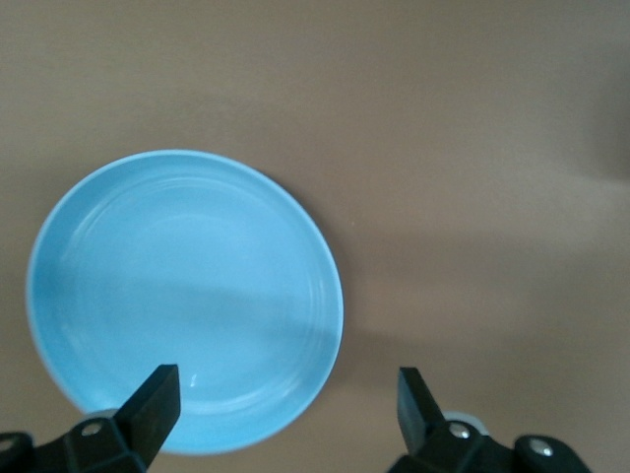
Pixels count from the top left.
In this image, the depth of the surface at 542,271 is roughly 250 mm.
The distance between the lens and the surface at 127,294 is 255 mm.
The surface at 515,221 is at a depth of 246 mm.
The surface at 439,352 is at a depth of 262 mm.
